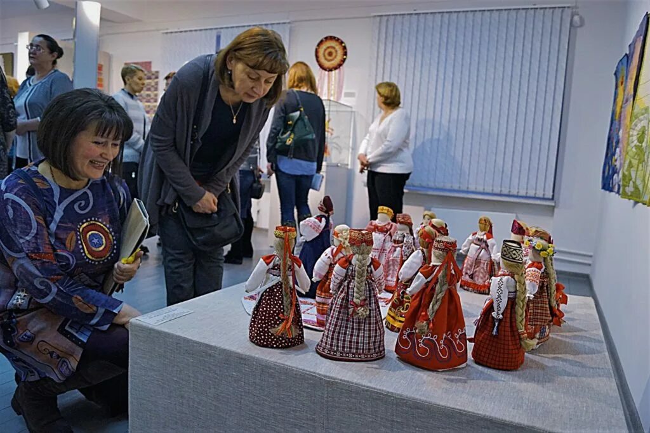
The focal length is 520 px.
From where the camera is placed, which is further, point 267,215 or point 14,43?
point 267,215

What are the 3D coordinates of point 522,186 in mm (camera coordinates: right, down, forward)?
(2047, -310, 5355)

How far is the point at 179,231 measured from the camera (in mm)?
2025

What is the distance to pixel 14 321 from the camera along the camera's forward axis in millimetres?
1556

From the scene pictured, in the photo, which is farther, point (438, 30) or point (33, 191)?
point (438, 30)

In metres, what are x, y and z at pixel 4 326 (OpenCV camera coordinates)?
(-0.97, 0.33, 1.56)

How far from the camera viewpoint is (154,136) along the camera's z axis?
1.89 meters

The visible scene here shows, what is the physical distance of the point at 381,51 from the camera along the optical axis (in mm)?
5934

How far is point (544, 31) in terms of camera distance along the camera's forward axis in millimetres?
5113

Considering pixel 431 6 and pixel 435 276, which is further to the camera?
pixel 431 6

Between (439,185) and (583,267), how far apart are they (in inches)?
65.4

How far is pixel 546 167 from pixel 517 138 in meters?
0.42

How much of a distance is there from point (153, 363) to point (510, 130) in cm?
480

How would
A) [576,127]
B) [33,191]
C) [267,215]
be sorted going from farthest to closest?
1. [267,215]
2. [576,127]
3. [33,191]

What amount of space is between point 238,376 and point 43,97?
260cm

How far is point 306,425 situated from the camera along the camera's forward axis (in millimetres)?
1194

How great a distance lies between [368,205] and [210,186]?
13.9 ft

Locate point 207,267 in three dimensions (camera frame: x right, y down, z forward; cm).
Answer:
(-48, 21, 213)

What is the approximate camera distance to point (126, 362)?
65.4 inches

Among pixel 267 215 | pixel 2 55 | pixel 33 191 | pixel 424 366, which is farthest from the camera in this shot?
pixel 267 215

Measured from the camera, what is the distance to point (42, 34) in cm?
341

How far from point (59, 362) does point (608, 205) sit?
3.93m

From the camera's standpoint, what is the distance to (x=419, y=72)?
575 cm
